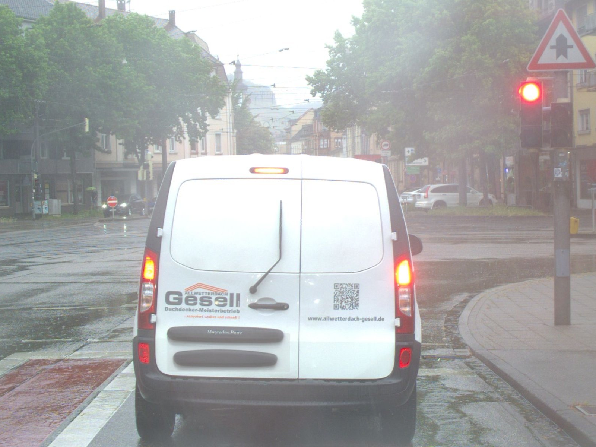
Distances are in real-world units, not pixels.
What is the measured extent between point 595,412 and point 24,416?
3.99 m

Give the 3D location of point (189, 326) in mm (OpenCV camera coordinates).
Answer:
(-636, 598, 7450)

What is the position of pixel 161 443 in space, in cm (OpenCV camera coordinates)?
(-79, 127, 740)

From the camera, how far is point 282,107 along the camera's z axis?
7401mm

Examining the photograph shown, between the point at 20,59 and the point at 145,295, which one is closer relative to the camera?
the point at 145,295

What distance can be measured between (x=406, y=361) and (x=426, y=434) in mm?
510

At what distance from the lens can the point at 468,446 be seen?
771 centimetres

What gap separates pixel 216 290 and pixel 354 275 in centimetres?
81

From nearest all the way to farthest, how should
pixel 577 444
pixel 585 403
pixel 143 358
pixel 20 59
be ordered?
pixel 143 358 < pixel 577 444 < pixel 585 403 < pixel 20 59

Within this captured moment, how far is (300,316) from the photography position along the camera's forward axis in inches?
293

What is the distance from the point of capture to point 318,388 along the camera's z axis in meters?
7.38

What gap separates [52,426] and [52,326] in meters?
0.57

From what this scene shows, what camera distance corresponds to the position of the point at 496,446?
24.9 feet

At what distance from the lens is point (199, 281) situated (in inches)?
294

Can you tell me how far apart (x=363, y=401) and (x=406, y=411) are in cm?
26

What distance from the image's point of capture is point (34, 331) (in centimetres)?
739

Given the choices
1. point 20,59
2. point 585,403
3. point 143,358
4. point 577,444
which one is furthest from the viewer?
point 20,59

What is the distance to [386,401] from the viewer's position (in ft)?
24.1

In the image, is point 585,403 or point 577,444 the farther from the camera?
point 585,403

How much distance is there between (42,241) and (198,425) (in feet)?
4.58

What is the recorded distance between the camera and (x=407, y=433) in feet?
24.7

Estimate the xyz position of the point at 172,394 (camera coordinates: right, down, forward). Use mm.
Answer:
(-725, 982, 7390)

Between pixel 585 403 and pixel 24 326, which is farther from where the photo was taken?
pixel 585 403
